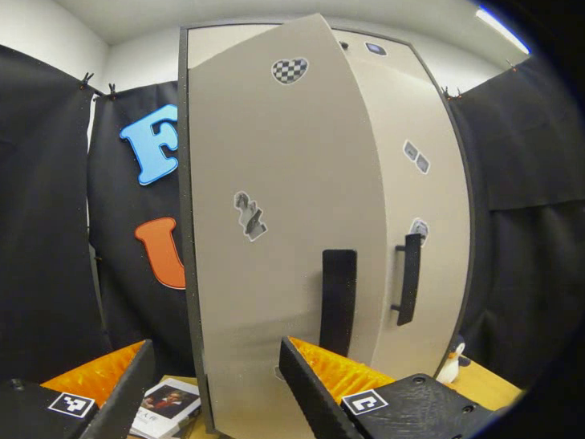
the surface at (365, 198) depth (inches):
10.9
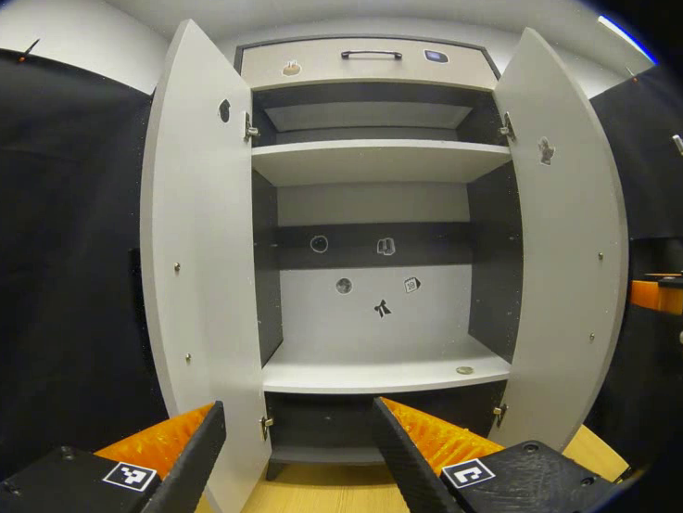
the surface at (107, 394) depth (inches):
25.5
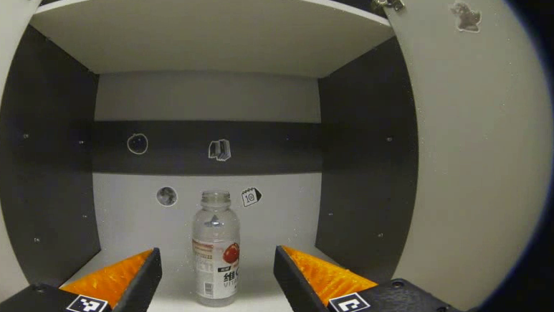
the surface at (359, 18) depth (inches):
9.2
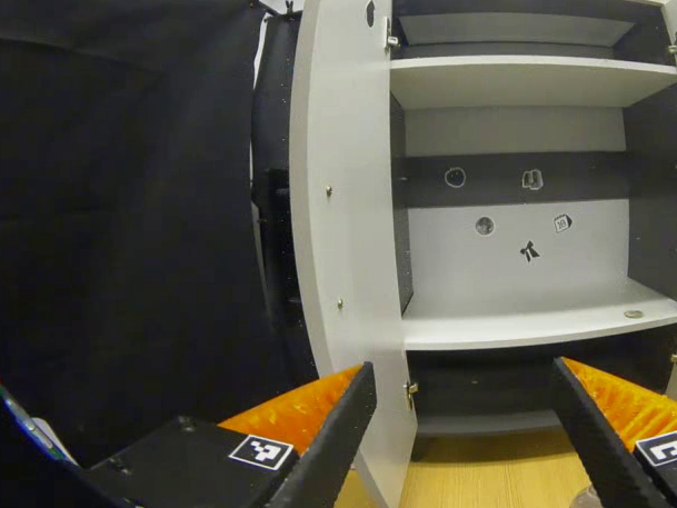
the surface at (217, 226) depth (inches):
39.2
